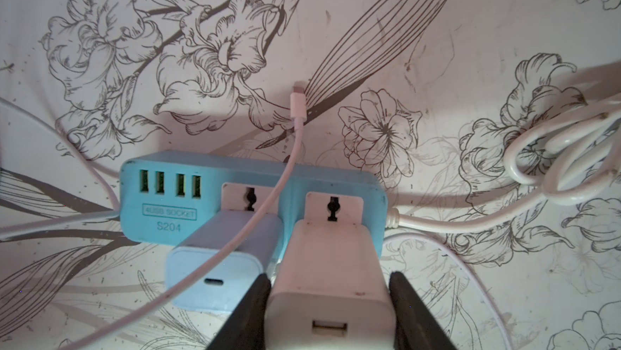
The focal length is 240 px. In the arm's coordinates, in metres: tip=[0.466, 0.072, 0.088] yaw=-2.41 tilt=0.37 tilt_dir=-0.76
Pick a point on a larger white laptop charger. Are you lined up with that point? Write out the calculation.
Larger white laptop charger: pixel (329, 312)
Going straight down, the gripper lands at: (331, 288)
Offset right in the image: about 0.001 m
Offset up in the image: about 0.004 m
Image right, in the arm's axes = (cos(yaw), sin(yaw)) = (cos(-2.41), sin(-2.41)) = (-0.744, -0.668)
Image up, in the arm's axes = (-sin(yaw), cos(yaw)) = (0.668, -0.744)
Move = offset right * image right + offset up * image up = 0.001 * (-0.744, -0.668) + 0.004 * (0.668, -0.744) = (0.002, -0.004) m
Goal = tip + move = (0.466, 0.072) + (0.002, -0.004) = (0.468, 0.068) m
Length of the move = sqrt(0.002^2 + (-0.004)^2) = 0.004 m
Lined up (within 0.02 m)? 0.004 < 0.02, so yes
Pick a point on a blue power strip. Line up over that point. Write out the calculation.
Blue power strip: pixel (172, 183)
Going straight down, the gripper lands at: (331, 288)
Offset right in the image: about -0.095 m
Offset up in the image: about 0.029 m
Image right, in the arm's axes = (cos(yaw), sin(yaw)) = (cos(-2.41), sin(-2.41)) = (-0.744, -0.668)
Image up, in the arm's axes = (-sin(yaw), cos(yaw)) = (0.668, -0.744)
Move = offset right * image right + offset up * image up = -0.095 * (-0.744, -0.668) + 0.029 * (0.668, -0.744) = (0.090, 0.042) m
Goal = tip + move = (0.466, 0.072) + (0.090, 0.042) = (0.556, 0.114) m
Length of the move = sqrt(0.090^2 + 0.042^2) = 0.099 m
Lined up to begin with (within 0.02 m)? 0.099 >= 0.02, so no
